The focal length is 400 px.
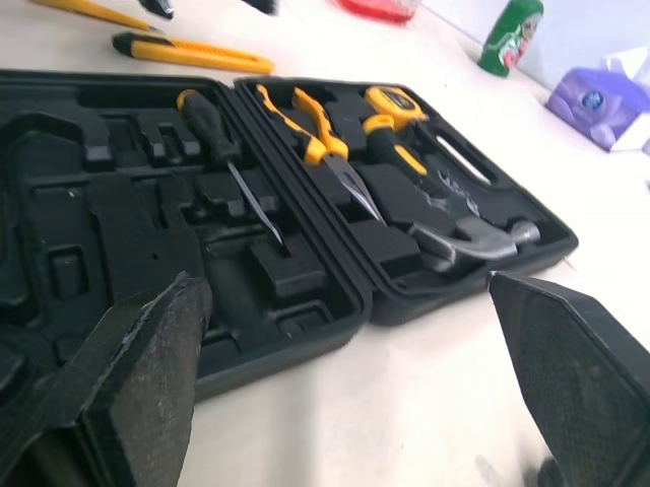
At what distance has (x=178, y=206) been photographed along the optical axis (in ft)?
0.69

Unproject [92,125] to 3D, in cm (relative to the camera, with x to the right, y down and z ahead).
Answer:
(-13.9, -7.1, 23.5)

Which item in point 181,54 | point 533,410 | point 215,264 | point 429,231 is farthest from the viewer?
point 181,54

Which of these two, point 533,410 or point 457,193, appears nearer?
point 533,410

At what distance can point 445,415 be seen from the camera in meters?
0.18

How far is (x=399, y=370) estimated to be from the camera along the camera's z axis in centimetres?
19.6

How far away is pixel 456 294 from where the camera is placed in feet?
0.69

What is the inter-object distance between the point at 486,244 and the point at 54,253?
9.34 inches

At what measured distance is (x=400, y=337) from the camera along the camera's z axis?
0.21 metres

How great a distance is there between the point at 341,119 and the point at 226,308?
0.640ft

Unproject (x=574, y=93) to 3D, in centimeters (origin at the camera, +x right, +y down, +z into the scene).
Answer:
(35.1, -21.5, 56.0)

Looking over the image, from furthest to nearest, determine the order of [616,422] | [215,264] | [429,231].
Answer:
[429,231] > [215,264] > [616,422]

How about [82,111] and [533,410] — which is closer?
[533,410]

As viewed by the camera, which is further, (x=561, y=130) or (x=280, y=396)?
(x=561, y=130)

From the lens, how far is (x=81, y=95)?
255 mm

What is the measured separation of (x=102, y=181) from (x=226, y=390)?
13.6 cm

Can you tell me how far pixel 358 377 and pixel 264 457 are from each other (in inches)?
2.18

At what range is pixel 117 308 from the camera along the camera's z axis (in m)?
0.07

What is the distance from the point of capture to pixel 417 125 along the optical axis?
1.120 feet

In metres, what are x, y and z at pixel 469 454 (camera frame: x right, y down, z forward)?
(0.063, 0.093, 0.175)

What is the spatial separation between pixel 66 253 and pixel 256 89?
0.616ft

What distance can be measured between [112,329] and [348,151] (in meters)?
0.25

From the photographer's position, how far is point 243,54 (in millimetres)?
392
